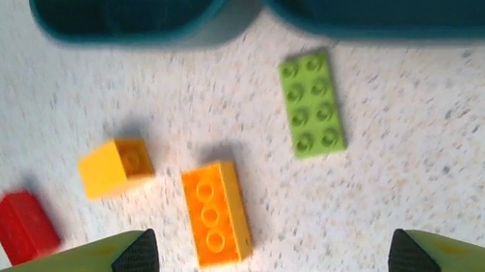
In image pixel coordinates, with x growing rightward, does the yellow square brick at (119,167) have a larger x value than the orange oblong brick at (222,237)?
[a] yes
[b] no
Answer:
b
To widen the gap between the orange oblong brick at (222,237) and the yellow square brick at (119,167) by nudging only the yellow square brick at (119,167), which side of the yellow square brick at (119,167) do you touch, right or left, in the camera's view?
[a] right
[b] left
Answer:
a
